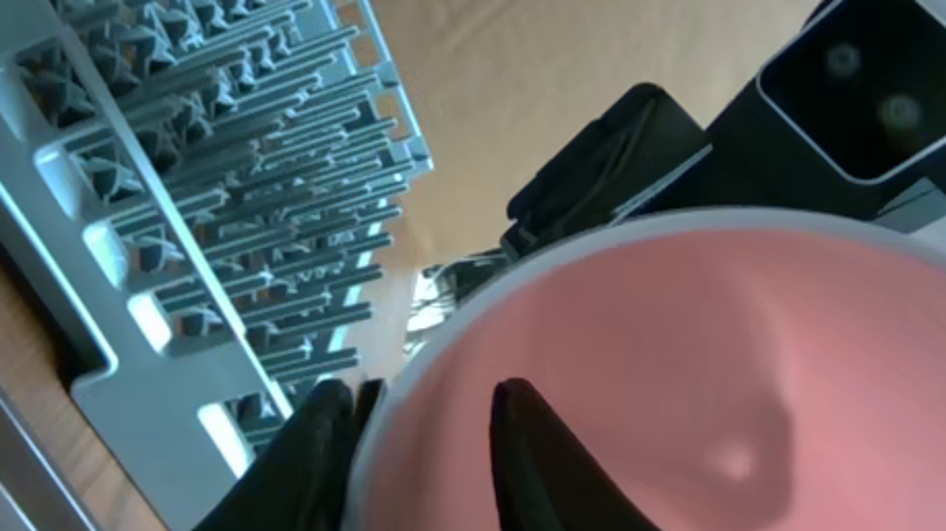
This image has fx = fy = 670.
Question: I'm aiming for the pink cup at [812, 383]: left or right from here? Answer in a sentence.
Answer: Horizontally, the pink cup at [812, 383] is offset from the gripper to the right.

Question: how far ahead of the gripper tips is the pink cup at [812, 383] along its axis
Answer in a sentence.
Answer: In the gripper's forward direction, the gap from the tips to the pink cup at [812, 383] measures 2.2 cm.

